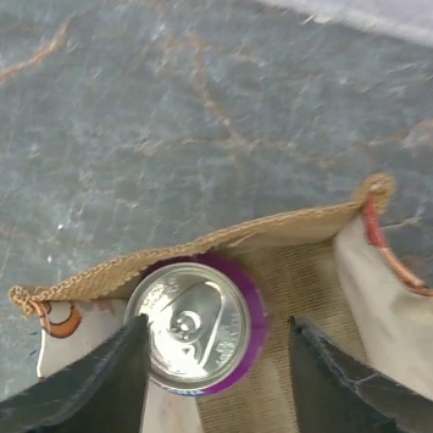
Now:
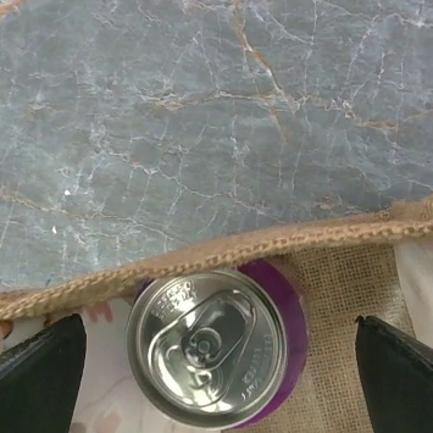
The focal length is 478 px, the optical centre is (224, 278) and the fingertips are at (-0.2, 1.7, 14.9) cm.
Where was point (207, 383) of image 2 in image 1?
[190, 354]
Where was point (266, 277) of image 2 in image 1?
[232, 272]
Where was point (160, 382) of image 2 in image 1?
[155, 357]
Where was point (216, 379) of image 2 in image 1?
[196, 351]
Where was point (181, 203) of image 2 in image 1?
[158, 230]
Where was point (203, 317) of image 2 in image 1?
[185, 303]
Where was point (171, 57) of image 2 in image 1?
[146, 112]
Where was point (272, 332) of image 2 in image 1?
[237, 312]
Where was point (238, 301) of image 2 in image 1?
[211, 290]
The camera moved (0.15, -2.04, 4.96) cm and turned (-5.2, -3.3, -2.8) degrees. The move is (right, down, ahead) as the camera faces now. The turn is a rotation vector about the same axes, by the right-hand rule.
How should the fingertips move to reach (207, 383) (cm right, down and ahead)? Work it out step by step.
In image 1: (190, 354)
Lens distortion: small
Corrected for the turn = (190, 354) rotated by (5.2, 3.3, 2.8) degrees = (215, 309)
Parallax in y = 309 - 383 = -74 px
Pixels from centre = 309 - 278 = 31 px
Depth = (focal length · move down - pixels from centre · move ahead) / parallax = (478 · (-2.04) - 31 · 4.96) / (-74) = (-975.12 - 153.76) / (-74) = -1128.88 / (-74) = 15.3 cm
Right of the camera = (x - centre x) · depth / focal length = (207 - 224) · 15.3 / 478 = -0.5 cm
Down from the camera = (y - centre y) · depth / focal length = (383 - 278) · 15.3 / 478 = 3.4 cm
From the fingertips = (right, down, depth) - fingertips = (-0.5, 3.4, 15.3) - (-0.2, 1.7, 14.9) = (-0.3, 1.7, 0.4) cm
If I closed now, would that point be between the fingertips? maybe
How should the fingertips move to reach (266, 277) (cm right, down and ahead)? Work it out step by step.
In image 1: (232, 272)
Lens distortion: small
Corrected for the turn = (232, 272) rotated by (5.2, 3.3, 2.8) degrees = (261, 229)
Parallax in y = 229 - 277 = -48 px
Pixels from centre = 229 - 278 = -49 px
Depth = (focal length · move down - pixels from centre · move ahead) / parallax = (478 · (-2.04) - (-49) · 4.96) / (-48) = (-975.12 - (-243.04)) / (-48) = -732.08 / (-48) = 15.3 cm
Right of the camera = (x - centre x) · depth / focal length = (266 - 224) · 15.3 / 478 = 1.3 cm
Down from the camera = (y - centre y) · depth / focal length = (277 - 278) · 15.3 / 478 = 0.0 cm
From the fingertips = (right, down, depth) - fingertips = (1.3, 0.0, 15.3) - (-0.2, 1.7, 14.9) = (1.5, -1.7, 0.4) cm
If I closed now, would that point be between the fingertips? maybe
